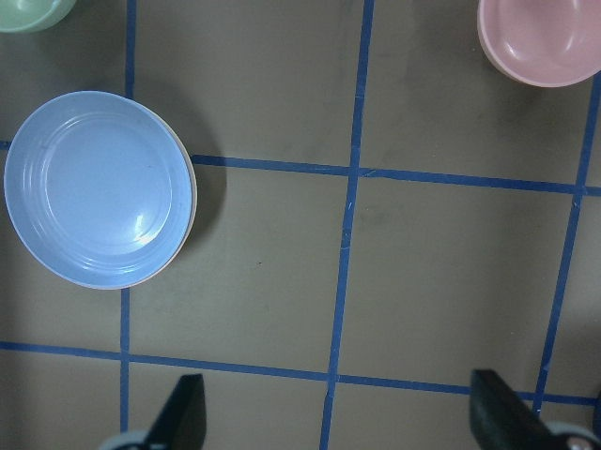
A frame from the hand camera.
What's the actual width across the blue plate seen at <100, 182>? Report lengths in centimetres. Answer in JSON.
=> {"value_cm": 20.1}
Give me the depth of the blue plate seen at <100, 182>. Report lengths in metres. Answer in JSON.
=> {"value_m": 0.473}
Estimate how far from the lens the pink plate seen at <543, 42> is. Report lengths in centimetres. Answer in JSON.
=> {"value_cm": 42.7}
